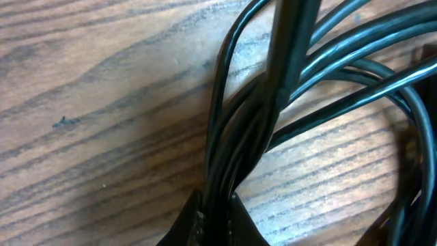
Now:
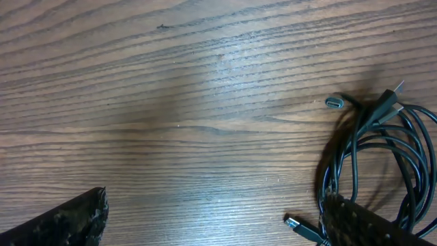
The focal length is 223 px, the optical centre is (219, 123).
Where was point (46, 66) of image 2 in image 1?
out of view
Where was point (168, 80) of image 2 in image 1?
[99, 222]
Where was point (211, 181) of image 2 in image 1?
out of view
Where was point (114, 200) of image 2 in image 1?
out of view
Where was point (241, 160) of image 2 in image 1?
out of view
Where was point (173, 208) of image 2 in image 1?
out of view
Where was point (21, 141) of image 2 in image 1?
out of view
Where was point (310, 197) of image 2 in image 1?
out of view
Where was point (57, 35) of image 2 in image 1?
out of view
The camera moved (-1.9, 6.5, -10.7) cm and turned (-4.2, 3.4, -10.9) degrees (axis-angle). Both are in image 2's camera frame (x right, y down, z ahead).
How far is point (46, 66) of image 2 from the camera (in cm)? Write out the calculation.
Same point in image 1: out of view, so can't triangulate
Depth ~ 19.2 cm
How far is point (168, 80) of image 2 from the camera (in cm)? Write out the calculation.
Same point in image 1: (99, 222)
Lens distortion: small
Without the rotation = (99, 222) rotated by (4.2, -3.4, 10.9) degrees = (69, 181)
Parallax in y = 181 - 80 = 101 px
Pixels from centre = 181 - 123 = 58 px
Depth = (focal length * move down - pixels from centre * move ahead) / parallax = (223 * 6.5 - 58 * (-10.7)) / 101 = (1449.5 - (-620.6)) / 101 = 2070.1 / 101 = 20.5 cm
